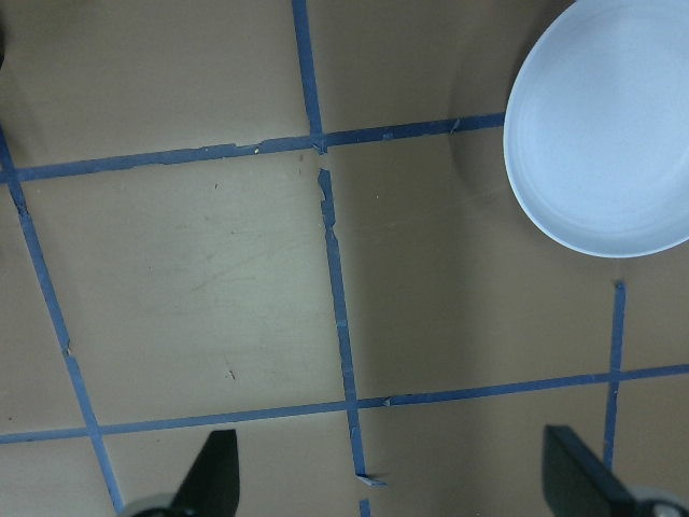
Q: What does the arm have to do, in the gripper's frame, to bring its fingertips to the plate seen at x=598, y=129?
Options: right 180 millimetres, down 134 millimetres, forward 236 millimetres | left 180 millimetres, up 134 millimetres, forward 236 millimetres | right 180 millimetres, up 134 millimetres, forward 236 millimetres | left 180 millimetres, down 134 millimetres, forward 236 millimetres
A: right 180 millimetres, up 134 millimetres, forward 236 millimetres
